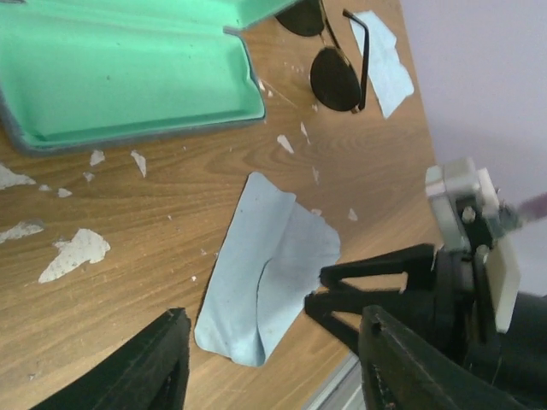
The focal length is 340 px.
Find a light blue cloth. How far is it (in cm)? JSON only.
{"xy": [278, 245], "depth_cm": 27.0}
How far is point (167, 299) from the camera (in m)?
0.195
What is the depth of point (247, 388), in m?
0.229
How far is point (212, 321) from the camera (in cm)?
21.5
